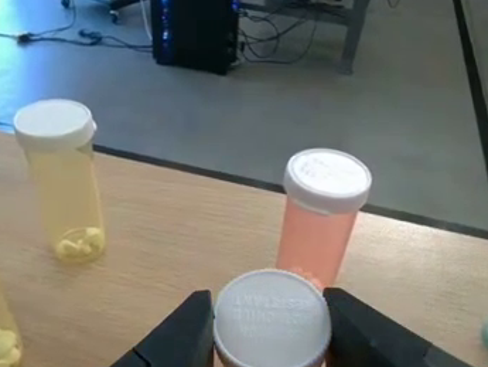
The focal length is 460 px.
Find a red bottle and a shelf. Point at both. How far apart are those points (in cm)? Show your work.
Red bottle: at (270, 364), depth ~ 8.8 cm
Shelf: at (133, 281), depth ~ 19.0 cm
Difference in the image plane ~ 4.8 cm
Depth difference = 19.0 - 8.8 = 10.2 cm
Straight-line distance = sqrt(difference in the image plane**2 + depth difference**2) = sqrt(4.8**2 + 10.2**2) = 11.3 cm
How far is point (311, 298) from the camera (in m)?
0.10
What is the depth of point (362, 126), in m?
2.25
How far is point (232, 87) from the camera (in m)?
2.51
